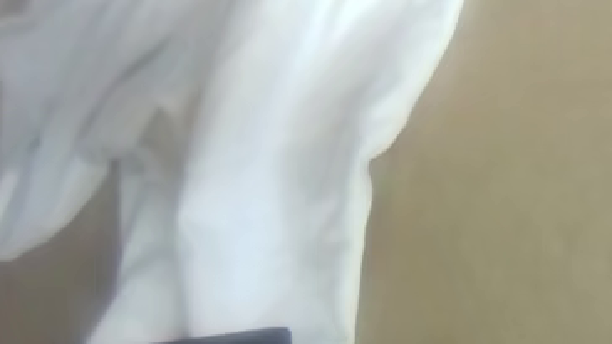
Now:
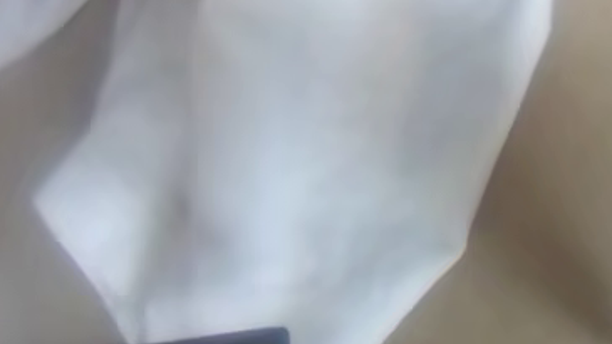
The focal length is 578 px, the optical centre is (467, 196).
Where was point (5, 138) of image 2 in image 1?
[39, 309]
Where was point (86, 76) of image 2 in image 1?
[101, 258]
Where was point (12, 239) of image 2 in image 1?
out of view
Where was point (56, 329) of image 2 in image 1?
out of view
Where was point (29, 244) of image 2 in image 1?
out of view
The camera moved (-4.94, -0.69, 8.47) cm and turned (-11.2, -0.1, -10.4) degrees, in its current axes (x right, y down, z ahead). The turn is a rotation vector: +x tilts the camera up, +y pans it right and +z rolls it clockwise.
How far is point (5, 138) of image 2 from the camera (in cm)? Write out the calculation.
Same point in image 1: (39, 309)
Lens distortion: too large to triangulate
Depth ≈ 28.1 cm
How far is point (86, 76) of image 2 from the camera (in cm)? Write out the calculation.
Same point in image 1: (101, 258)
Lens distortion: too large to triangulate
Depth ≈ 23.0 cm
